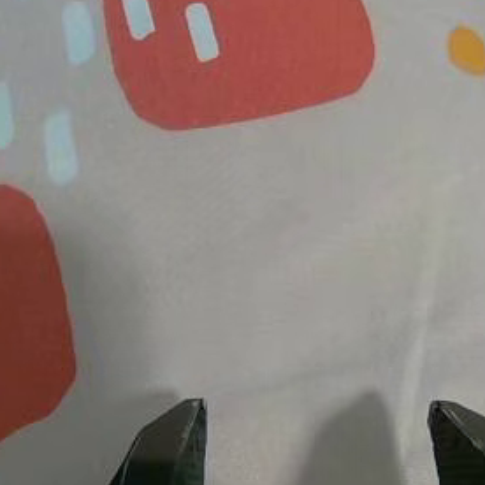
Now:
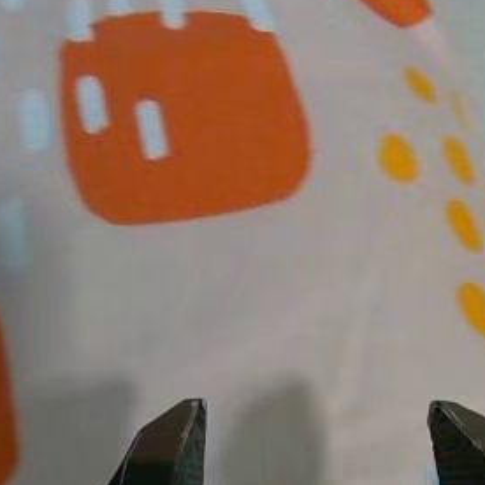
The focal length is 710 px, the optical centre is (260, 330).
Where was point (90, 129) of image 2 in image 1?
[136, 36]
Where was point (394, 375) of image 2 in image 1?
[479, 274]
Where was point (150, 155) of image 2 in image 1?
[199, 58]
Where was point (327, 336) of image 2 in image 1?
[403, 235]
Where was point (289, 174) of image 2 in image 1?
[351, 70]
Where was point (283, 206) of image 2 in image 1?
[347, 102]
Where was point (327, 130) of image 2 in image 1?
[391, 25]
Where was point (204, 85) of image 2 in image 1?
out of view
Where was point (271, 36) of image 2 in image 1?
out of view
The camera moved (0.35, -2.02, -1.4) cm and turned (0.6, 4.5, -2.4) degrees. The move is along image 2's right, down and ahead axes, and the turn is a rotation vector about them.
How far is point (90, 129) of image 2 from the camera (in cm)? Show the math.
In image 1: (136, 36)
Lens distortion: small
With the camera's turn undone = (136, 36) rotated by (-0.6, -4.5, 2.4) degrees = (91, 34)
Parallax in y = 34 − 129 = -95 px
Pixels from centre = 34 − 330 = -296 px
Depth = (focal length × move down − pixels from centre × move ahead) / parallax = (710 × (-2.02) − (-296) × (-1.4)) / (-95) = (-1434.2 − 414.4) / (-95) = -1848.6 / (-95) = 19.5 cm
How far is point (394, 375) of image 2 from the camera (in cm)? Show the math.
In image 1: (479, 274)
Lens distortion: small
With the camera's turn undone = (479, 274) rotated by (-0.6, -4.5, 2.4) degrees = (421, 290)
Parallax in y = 290 − 375 = -85 px
Pixels from centre = 290 − 330 = -40 px
Depth = (focal length × move down − pixels from centre × move ahead) / parallax = (710 × (-2.02) − (-40) × (-1.4)) / (-85) = (-1434.2 − 56) / (-85) = -1490.2 / (-85) = 17.5 cm
